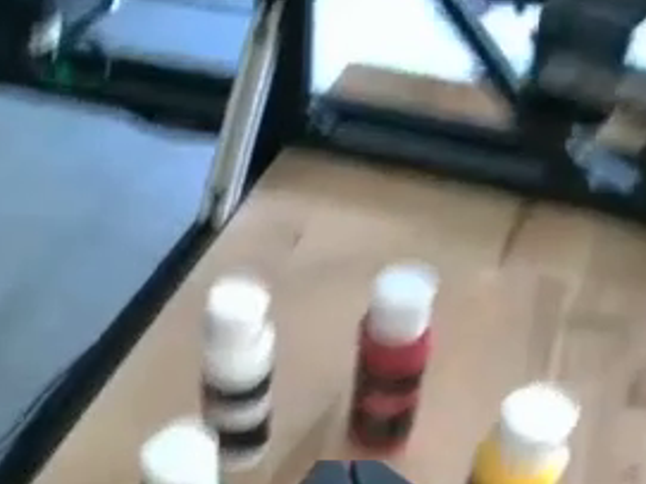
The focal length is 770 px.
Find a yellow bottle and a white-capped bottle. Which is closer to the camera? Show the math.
Yellow bottle: at (523, 451), depth ≈ 28.5 cm
White-capped bottle: at (237, 318), depth ≈ 32.2 cm
Comparison: 28.5 < 32.2
Closer to the camera: yellow bottle
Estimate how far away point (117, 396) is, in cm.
41.9
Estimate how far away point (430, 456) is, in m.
0.395
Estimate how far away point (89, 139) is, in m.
2.190
